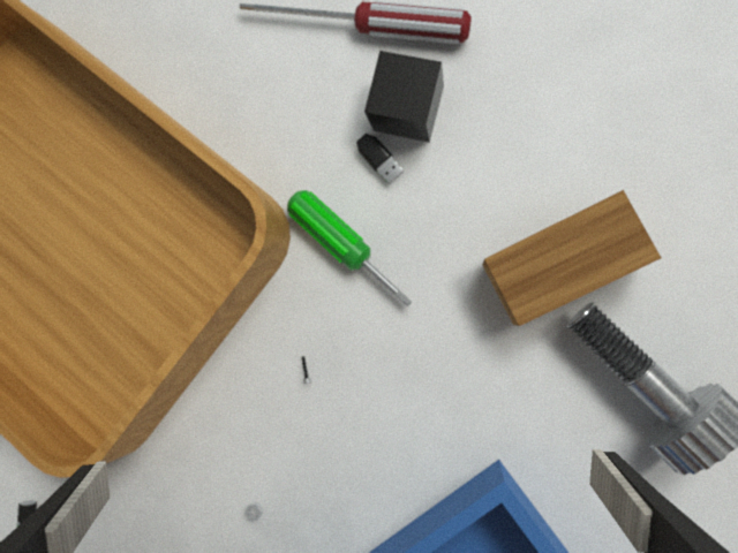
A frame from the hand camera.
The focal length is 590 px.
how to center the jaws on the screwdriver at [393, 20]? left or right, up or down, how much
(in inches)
1.1 inches right, 5.6 inches up
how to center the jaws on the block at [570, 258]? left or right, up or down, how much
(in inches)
4.5 inches right, 0.4 inches up
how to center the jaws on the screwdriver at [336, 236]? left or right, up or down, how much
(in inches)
0.3 inches left, 0.6 inches up
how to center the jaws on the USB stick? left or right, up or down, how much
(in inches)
0.7 inches right, 2.4 inches up
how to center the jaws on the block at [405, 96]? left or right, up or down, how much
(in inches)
1.3 inches right, 3.8 inches up
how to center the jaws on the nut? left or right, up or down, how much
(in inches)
2.4 inches left, 6.1 inches down
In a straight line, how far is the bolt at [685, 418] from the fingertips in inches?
Roughly 9.4 inches
